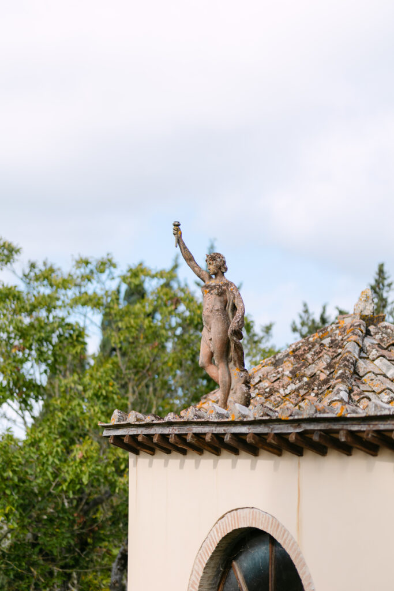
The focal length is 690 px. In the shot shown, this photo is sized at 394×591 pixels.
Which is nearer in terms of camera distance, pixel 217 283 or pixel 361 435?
pixel 361 435

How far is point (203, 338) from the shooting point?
26.8 ft

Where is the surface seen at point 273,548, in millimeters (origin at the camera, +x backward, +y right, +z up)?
(-6879, 767, -2530)

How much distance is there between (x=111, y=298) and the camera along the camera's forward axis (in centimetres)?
1678

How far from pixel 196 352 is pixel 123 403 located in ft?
9.76

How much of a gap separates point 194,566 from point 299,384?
2.37m

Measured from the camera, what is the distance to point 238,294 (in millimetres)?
7945

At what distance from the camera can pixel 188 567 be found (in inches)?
300

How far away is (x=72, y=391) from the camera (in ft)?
50.3

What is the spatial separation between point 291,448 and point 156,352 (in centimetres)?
1133

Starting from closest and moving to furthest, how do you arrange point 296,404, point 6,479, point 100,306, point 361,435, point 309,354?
point 361,435 < point 296,404 < point 309,354 < point 6,479 < point 100,306

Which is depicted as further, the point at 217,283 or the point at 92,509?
the point at 92,509

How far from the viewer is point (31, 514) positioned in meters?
14.9

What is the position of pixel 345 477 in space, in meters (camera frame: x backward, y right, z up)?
(-5.85, 1.27, -1.54)

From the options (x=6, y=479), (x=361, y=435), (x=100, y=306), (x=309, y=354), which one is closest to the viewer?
(x=361, y=435)

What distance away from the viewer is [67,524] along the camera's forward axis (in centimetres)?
1483

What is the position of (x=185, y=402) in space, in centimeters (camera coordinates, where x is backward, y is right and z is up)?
(-1794, -30, -279)

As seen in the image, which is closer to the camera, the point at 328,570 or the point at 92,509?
the point at 328,570

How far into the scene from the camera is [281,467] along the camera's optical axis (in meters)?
6.56

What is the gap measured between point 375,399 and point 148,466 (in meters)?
3.23

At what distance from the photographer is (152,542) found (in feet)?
27.7

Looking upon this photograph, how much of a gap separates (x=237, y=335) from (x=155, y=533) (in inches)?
107

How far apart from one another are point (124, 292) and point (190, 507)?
14.0 m
